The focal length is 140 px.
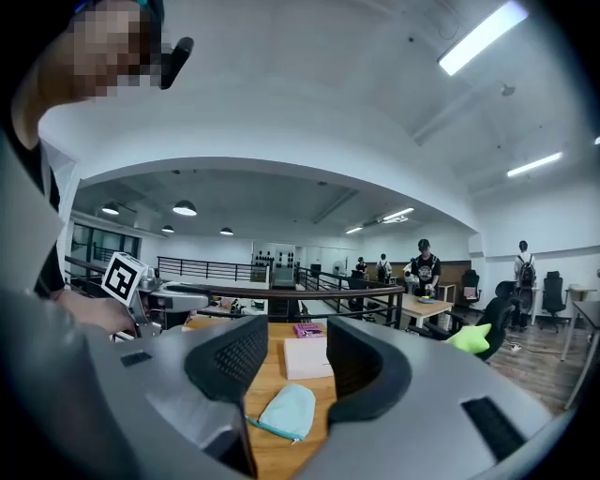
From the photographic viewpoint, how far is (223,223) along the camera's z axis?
5.568 metres

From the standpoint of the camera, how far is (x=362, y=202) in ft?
14.356

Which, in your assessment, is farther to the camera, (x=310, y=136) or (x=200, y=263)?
(x=200, y=263)

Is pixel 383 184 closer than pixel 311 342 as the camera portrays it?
No

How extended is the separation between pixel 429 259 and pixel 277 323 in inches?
98.23

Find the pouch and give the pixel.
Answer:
(285, 413)

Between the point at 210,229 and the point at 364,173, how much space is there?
6.112 meters

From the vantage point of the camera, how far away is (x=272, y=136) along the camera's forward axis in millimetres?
1195

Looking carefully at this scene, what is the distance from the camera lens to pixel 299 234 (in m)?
6.185

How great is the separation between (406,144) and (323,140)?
1609 millimetres

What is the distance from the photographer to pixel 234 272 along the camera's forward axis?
584.6 cm

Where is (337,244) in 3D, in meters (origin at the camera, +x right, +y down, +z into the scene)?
(1.678, -0.053, 6.237)

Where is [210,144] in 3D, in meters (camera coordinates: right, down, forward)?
(-0.863, -0.963, 1.044)

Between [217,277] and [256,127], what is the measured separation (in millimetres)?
5944

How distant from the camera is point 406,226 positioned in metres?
4.498

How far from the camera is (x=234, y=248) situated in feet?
19.762

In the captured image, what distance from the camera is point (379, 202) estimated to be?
13.899 ft

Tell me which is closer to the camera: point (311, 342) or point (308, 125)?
point (311, 342)
